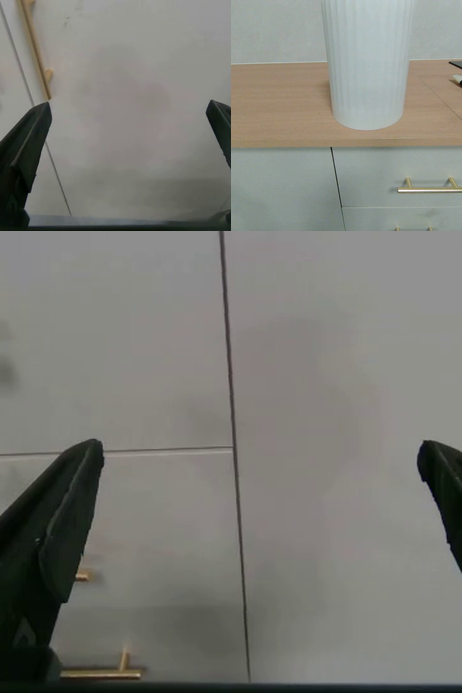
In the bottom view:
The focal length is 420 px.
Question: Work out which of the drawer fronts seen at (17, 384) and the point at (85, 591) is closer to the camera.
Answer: The drawer fronts seen at (17, 384).

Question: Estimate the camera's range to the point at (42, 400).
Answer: 302 mm.

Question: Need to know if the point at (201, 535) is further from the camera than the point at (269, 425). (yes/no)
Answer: Yes.

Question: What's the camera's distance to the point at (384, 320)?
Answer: 273 mm.

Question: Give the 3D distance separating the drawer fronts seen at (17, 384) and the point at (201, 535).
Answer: 207 mm.

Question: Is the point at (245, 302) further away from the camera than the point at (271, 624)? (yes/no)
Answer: No.

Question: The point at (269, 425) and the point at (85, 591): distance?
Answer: 300 mm.

